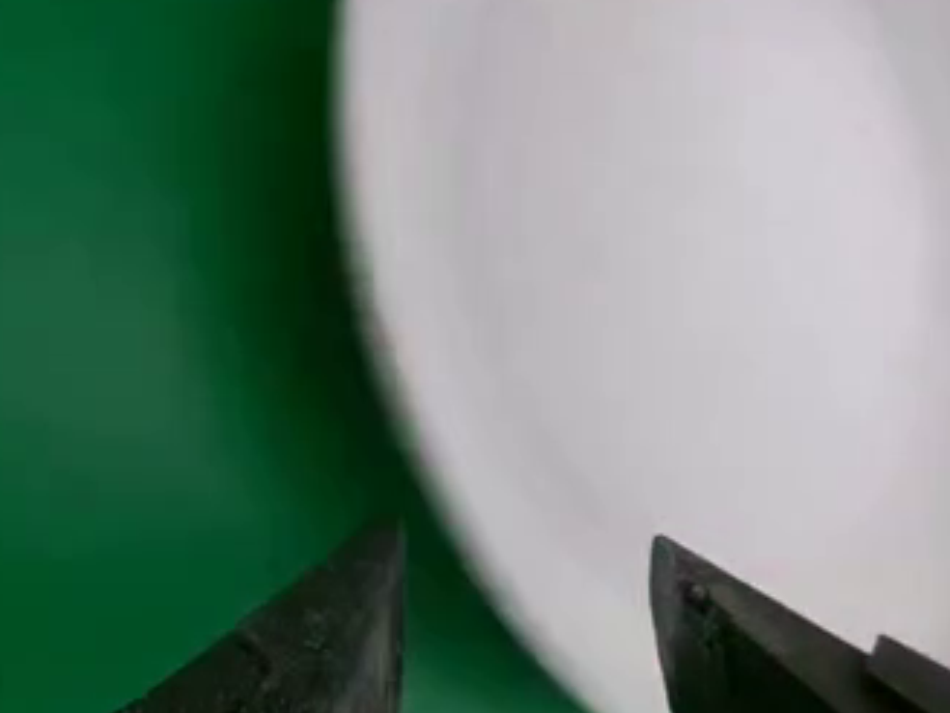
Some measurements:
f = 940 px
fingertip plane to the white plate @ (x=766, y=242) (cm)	9.6
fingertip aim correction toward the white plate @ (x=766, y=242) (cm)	right by 6.0, up by 1.6
